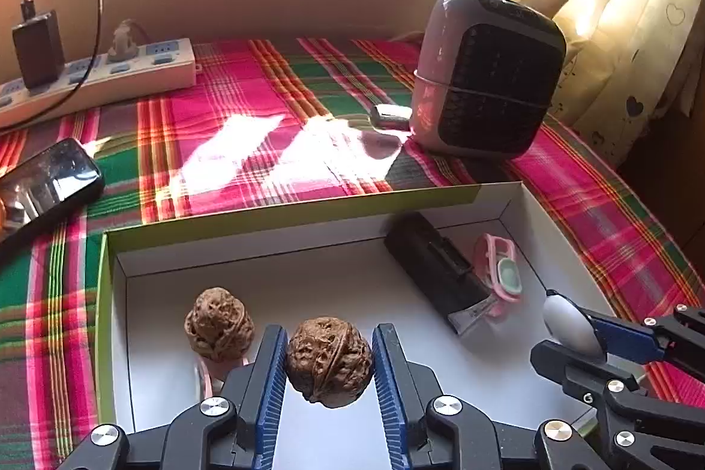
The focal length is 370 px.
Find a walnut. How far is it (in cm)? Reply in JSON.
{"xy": [329, 365], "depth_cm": 10.2}
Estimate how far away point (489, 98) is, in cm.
23.4
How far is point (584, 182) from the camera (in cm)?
30.7
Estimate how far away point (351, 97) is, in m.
0.325
